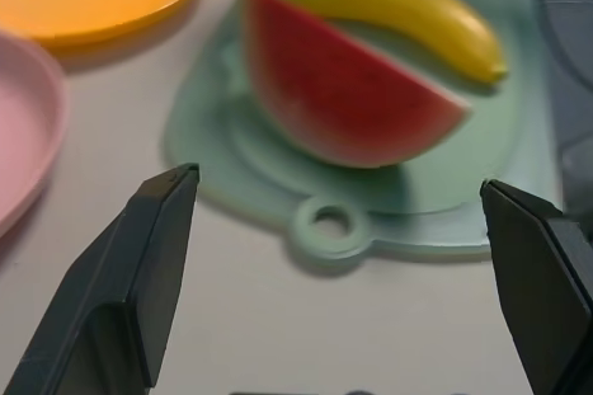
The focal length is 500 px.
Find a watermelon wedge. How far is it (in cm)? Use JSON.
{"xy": [351, 107], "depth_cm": 22.1}
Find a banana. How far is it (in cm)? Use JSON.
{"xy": [406, 5], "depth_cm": 32.4}
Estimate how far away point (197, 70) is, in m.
0.313
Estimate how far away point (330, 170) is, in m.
0.253
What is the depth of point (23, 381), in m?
0.066
